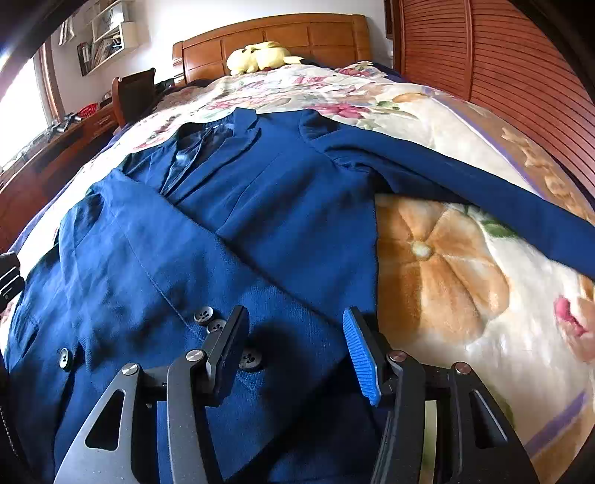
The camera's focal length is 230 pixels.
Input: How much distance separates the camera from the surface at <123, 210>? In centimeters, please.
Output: It's roughly 21.0cm from the lens.
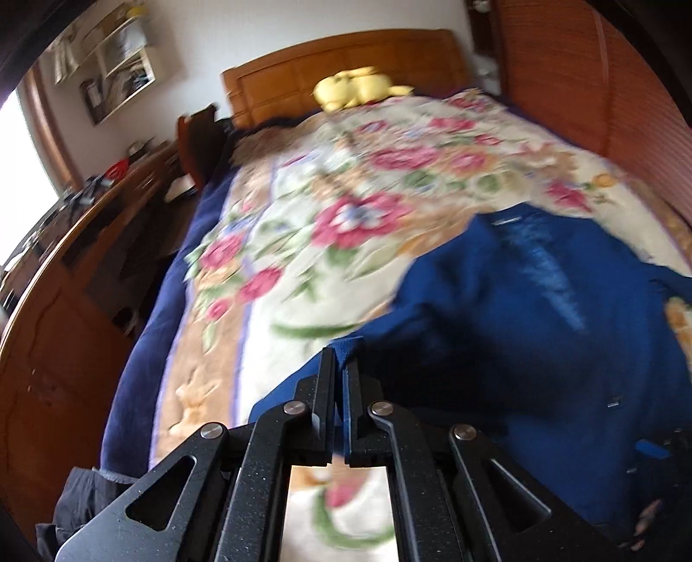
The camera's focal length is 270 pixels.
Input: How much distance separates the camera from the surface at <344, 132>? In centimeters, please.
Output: It's roughly 83.8cm from the lens.
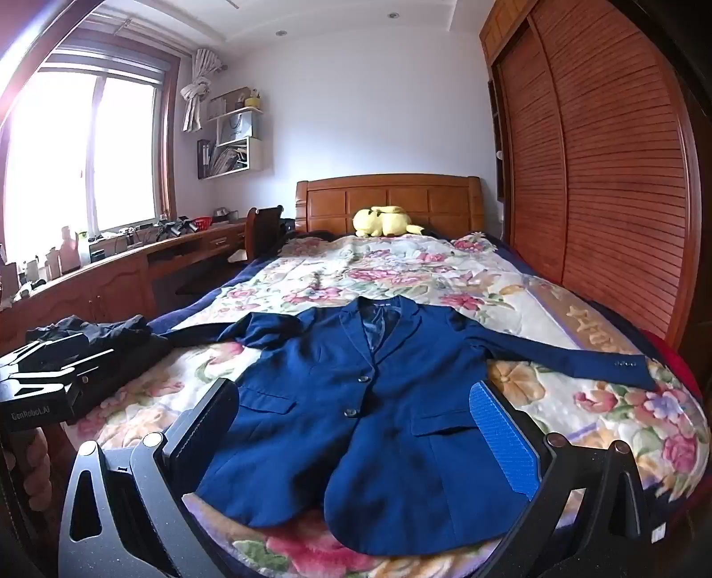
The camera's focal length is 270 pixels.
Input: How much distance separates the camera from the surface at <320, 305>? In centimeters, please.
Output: It's roughly 81.1cm from the lens.
